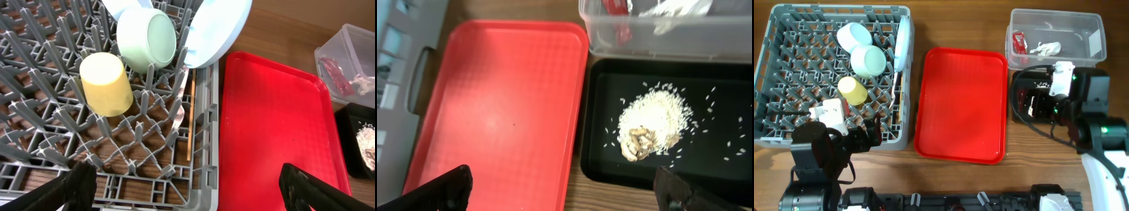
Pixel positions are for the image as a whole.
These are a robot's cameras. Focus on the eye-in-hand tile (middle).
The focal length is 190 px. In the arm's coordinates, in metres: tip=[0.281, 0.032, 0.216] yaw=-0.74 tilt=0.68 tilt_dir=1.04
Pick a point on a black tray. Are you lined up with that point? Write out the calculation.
Black tray: at (612, 158)
Where the gripper would land, going straight down: (586, 157)
Offset right in the picture ≈ 0.041 m
Offset up in the picture ≈ 0.000 m
Picture right, in the arm's axes = (cos(yaw), sin(yaw)) = (cos(-0.74), sin(-0.74)) = (0.738, -0.674)
Picture up, in the arm's axes = (-sin(yaw), cos(yaw)) = (0.674, 0.738)
Move = offset right * picture right + offset up * picture up = 0.041 * (0.738, -0.674) + 0.000 * (0.674, 0.738) = (0.030, -0.028) m
Target = tip + move = (0.281, 0.032) + (0.030, -0.028) = (0.311, 0.004) m
Length of the move = sqrt(0.030^2 + (-0.028)^2) = 0.041 m
Lined up (within 0.02 m)? 0.041 >= 0.02, so no
